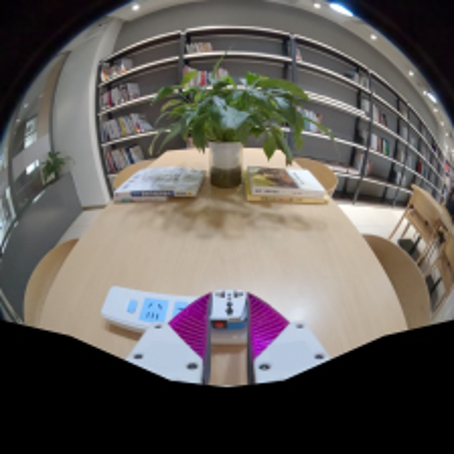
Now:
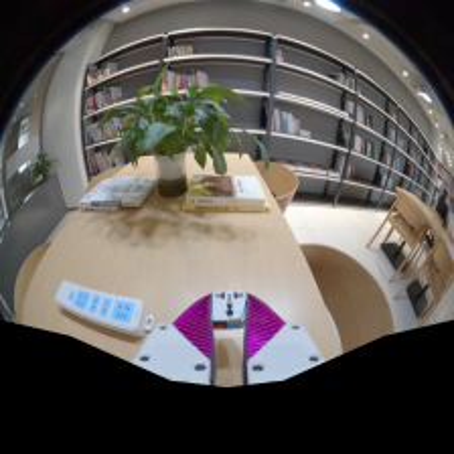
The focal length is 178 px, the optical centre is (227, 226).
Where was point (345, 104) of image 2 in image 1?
[361, 102]
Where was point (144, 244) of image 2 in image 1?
[217, 235]
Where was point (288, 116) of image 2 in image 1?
[310, 114]
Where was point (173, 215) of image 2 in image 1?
[238, 206]
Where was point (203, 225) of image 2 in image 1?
[275, 216]
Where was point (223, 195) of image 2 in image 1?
[288, 186]
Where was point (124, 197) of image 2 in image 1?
[175, 186]
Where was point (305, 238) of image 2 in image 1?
hidden
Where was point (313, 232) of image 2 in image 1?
hidden
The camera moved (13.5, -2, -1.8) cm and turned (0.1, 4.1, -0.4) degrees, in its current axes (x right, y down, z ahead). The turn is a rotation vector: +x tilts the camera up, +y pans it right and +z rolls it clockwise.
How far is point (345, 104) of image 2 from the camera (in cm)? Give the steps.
Match in image 1: (361, 102)
Lens distortion: too large to triangulate
Estimated depth ≈ 140.8 cm
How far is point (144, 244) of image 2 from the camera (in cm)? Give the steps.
Match in image 1: (217, 235)
Lens distortion: too large to triangulate
Estimated depth ≈ 35.4 cm
